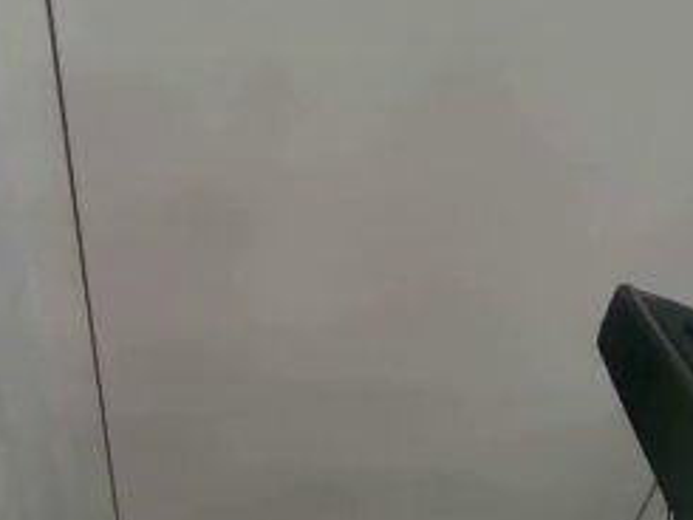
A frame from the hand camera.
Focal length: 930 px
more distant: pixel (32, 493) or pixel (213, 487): pixel (213, 487)
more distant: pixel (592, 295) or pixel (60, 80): pixel (592, 295)
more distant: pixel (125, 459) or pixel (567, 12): pixel (125, 459)
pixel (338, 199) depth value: 51.3 cm
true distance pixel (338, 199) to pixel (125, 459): 26.5 cm
